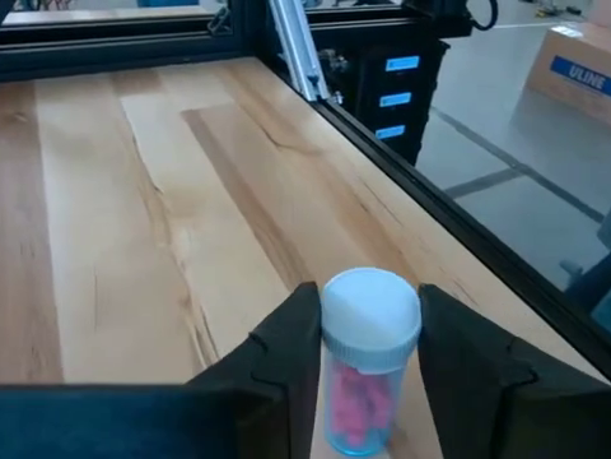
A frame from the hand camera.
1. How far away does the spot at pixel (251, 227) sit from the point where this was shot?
0.215m
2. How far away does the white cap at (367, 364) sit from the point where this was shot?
0.097m
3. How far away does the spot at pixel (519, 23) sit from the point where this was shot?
3.847m
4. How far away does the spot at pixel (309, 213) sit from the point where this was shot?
0.226m
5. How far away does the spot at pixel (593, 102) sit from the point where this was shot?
2.400m
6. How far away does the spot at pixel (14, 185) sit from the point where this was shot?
0.234m
